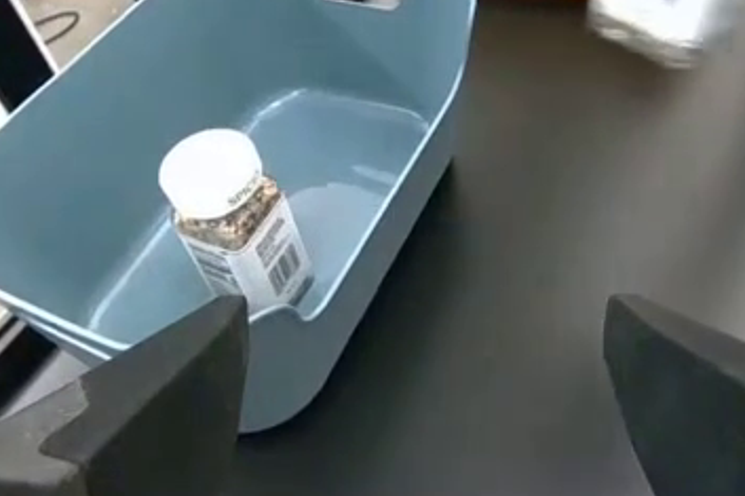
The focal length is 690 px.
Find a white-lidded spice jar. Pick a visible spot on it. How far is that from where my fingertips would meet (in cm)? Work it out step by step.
Where the fingertips would meet: pixel (430, 322), depth ≈ 11.0 cm
White-lidded spice jar: pixel (237, 229), depth ≈ 31.5 cm
Ahead = object depth − fingertip depth = 31.5 − 11.0 = 20.5 cm
Right of the fingertips ≈ -7.0 cm
Down from the fingertips ≈ -0.7 cm
Total distance = √(ahead² + right² + down²) = √(20.5² + (-7.0)² + (-0.7)²) = 21.7 cm
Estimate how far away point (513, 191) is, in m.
0.417
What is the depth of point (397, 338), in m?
0.363
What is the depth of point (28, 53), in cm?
130.4
